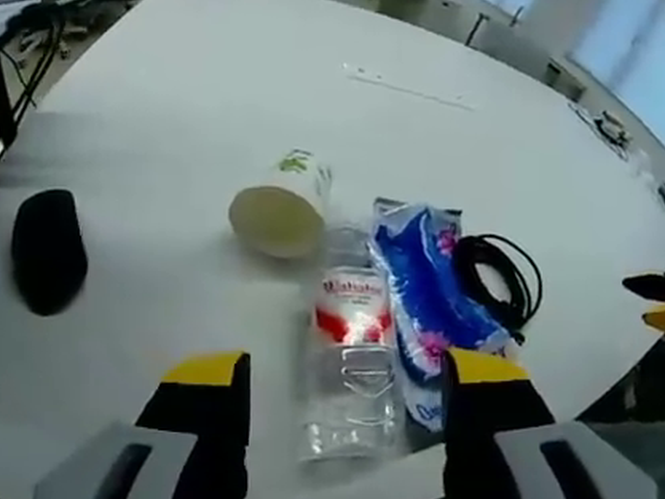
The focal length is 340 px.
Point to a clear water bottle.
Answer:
(348, 346)

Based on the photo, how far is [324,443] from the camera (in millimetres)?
191

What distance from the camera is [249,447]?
6.99 inches

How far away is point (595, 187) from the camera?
64.0 centimetres

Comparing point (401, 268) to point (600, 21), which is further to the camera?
point (600, 21)

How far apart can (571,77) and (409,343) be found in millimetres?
2701

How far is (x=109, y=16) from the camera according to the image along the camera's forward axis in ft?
5.870

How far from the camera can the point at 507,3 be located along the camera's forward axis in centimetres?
246.6

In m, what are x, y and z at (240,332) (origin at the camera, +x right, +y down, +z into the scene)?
(-0.063, 0.058, 0.222)

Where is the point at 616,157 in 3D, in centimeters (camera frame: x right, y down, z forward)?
(117.8, -34.0, 99.1)

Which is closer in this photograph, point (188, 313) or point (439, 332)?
point (188, 313)

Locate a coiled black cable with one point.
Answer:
[498,279]

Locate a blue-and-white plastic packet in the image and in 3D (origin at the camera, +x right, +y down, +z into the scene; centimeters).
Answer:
(417,290), at (6.6, 3.4, 26.0)

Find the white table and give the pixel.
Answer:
(225, 67)

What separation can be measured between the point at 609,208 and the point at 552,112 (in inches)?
19.95

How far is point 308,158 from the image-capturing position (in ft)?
0.870

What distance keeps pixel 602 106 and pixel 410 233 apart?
2738 mm

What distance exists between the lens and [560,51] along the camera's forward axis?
203.0cm

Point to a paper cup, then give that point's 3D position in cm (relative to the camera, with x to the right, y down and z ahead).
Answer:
[281,208], at (-3.5, -2.8, 22.9)

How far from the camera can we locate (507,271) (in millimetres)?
329

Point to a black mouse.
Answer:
[48,249]

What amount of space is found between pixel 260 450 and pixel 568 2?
348.0cm

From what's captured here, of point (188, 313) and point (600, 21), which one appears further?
point (600, 21)
